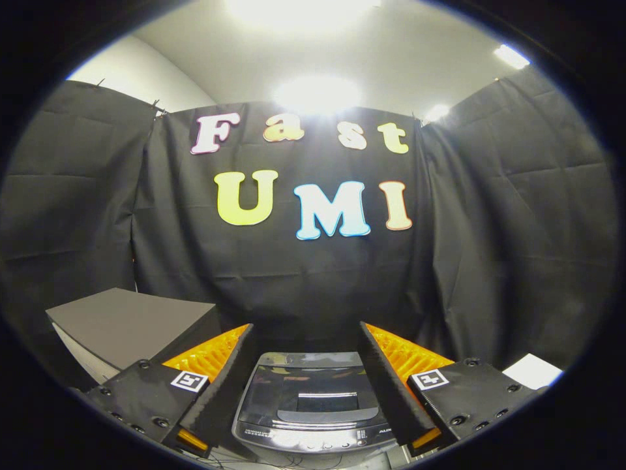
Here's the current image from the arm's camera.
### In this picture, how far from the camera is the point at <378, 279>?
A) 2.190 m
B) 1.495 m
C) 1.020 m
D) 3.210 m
C)

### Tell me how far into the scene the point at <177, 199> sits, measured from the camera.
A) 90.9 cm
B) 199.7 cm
A)

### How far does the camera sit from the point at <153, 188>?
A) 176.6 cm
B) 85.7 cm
B)

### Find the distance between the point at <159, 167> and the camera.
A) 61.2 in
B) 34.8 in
B)

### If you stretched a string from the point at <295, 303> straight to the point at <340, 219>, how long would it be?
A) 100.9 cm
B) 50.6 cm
B)

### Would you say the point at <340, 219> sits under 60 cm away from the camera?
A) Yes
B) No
B)

